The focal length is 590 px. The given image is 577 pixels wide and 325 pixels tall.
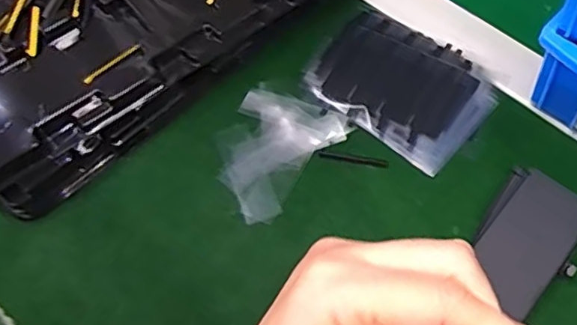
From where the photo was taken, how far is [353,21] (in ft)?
1.324

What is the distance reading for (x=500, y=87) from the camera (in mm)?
368

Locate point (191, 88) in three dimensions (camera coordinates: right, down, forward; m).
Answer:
(-0.059, -0.046, 0.381)

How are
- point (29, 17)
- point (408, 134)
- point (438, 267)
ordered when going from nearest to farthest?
point (438, 267) → point (408, 134) → point (29, 17)

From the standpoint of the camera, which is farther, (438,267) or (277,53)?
(277,53)

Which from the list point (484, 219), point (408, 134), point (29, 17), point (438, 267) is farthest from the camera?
point (29, 17)

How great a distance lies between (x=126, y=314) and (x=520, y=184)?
0.744 ft

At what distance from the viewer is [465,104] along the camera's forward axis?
1.180 feet

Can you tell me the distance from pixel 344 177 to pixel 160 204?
0.106 metres

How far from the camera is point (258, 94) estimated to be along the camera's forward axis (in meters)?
0.381

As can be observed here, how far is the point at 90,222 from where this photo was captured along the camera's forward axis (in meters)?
0.355

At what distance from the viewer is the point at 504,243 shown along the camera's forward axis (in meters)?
0.308

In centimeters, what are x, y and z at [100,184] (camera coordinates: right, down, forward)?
(-10.9, 1.3, 36.7)

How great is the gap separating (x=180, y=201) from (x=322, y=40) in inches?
5.61

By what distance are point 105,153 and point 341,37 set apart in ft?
0.542

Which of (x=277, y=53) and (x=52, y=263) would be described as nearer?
(x=52, y=263)

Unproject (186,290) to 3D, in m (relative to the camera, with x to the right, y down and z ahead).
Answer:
(-0.053, 0.069, 0.328)

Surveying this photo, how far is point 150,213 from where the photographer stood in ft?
1.149

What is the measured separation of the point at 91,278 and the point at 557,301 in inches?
9.86

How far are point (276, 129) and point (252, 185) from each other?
1.55 inches

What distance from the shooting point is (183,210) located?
1.142ft

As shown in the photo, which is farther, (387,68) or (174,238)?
(387,68)

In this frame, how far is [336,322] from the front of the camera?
0.599 feet
